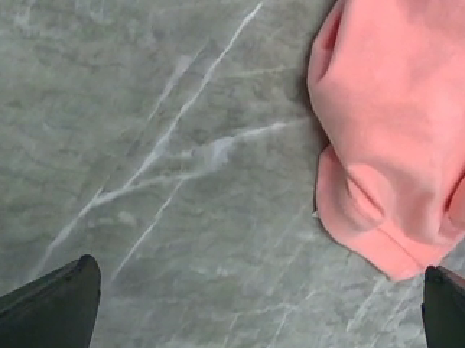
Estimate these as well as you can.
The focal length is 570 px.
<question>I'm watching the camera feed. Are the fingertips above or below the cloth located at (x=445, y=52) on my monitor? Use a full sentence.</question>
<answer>The fingertips appear below the cloth located at (x=445, y=52) in the camera image.</answer>
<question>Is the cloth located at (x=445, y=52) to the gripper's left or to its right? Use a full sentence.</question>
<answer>To line up with the cloth located at (x=445, y=52), the gripper must shift right.</answer>
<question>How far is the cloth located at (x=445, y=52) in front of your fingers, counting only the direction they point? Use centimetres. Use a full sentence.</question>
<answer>Along the tool axis, the cloth located at (x=445, y=52) sits beyond the tool tip by 14.6 centimetres.</answer>
